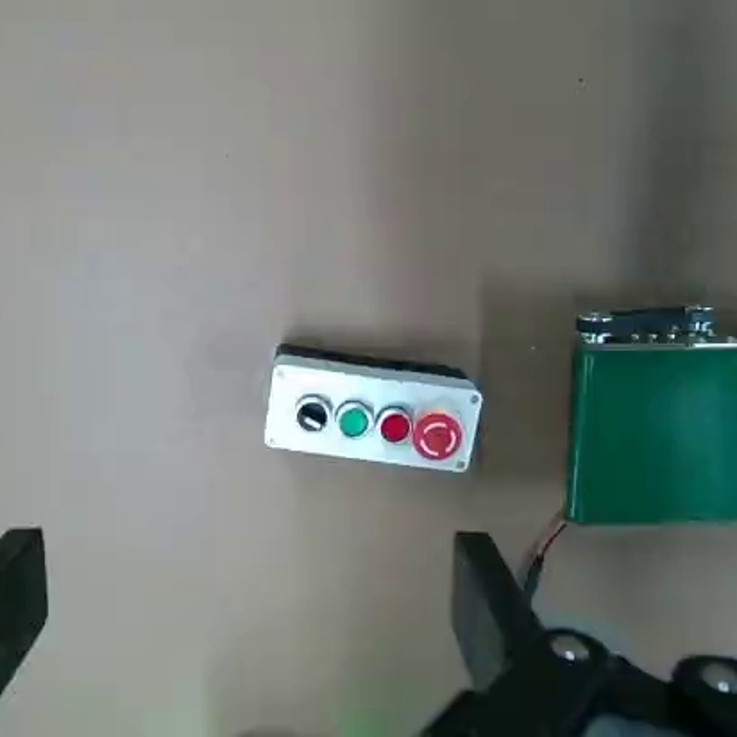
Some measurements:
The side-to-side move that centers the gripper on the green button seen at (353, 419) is 5.1 centimetres right.
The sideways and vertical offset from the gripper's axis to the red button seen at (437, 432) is 11.6 centimetres right and 8.8 centimetres down.
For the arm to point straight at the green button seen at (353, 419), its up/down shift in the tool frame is 8.0 centimetres down.
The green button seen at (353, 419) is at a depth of 55.3 centimetres.
